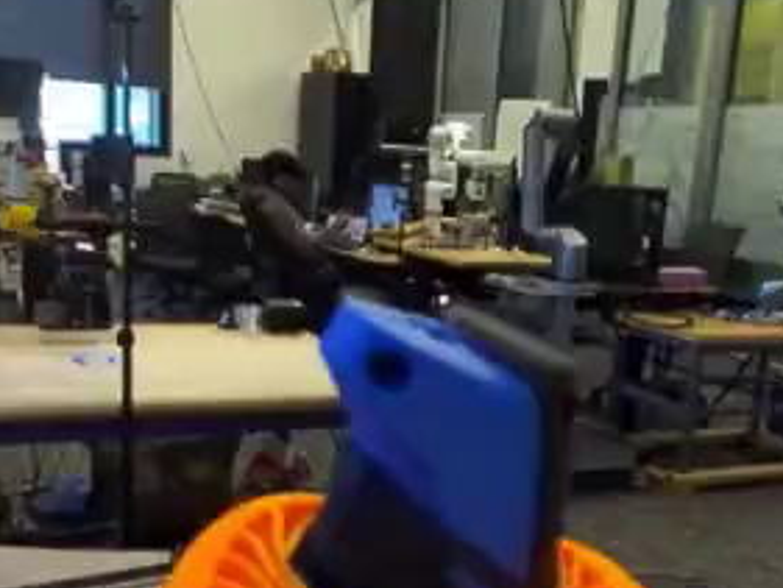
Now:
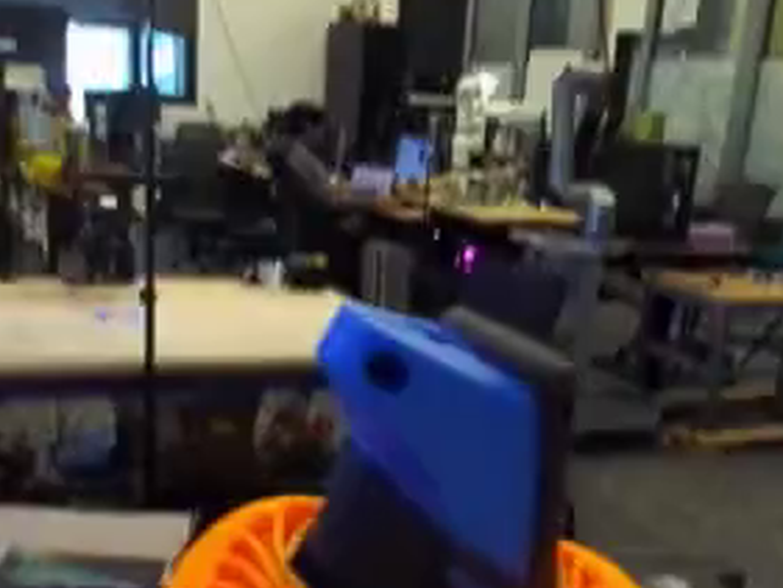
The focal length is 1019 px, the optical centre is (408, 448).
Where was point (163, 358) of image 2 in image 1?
[141, 400]
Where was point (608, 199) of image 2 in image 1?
[581, 241]
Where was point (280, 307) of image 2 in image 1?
[257, 350]
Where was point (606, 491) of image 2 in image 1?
[584, 530]
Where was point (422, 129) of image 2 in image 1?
[394, 176]
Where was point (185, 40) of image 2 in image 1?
[158, 92]
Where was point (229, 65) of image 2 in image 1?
[203, 116]
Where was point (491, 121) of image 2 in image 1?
[463, 166]
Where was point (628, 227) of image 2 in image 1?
[599, 269]
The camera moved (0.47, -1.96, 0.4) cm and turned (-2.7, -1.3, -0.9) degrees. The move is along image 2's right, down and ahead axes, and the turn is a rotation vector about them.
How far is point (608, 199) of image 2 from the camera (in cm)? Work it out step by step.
In image 1: (581, 241)
Lens distortion: small
Corrected for the turn = (581, 241) rotated by (2.7, 1.3, 0.9) degrees = (611, 192)
Shift in y = 192 - 199 = -7 px, too small to triangulate
Depth: about 451.4 cm
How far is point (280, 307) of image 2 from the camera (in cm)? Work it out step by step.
In image 1: (257, 350)
Lens distortion: small
Corrected for the turn = (257, 350) rotated by (2.7, 1.3, 0.9) degrees = (282, 299)
Shift in y = 299 - 307 = -8 px, too small to triangulate
Depth: about 303.5 cm
